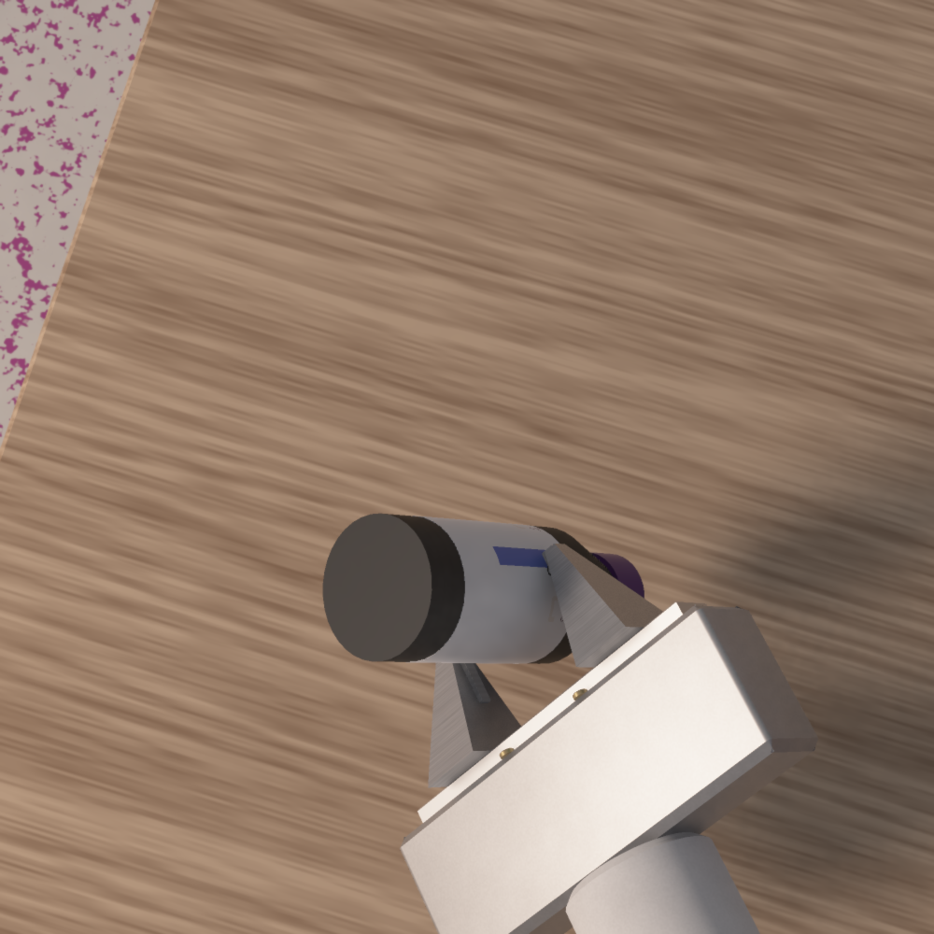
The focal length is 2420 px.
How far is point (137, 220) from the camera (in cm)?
87.2
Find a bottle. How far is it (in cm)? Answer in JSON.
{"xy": [451, 590], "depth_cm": 71.5}
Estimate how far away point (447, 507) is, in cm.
85.4
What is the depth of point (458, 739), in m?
0.755
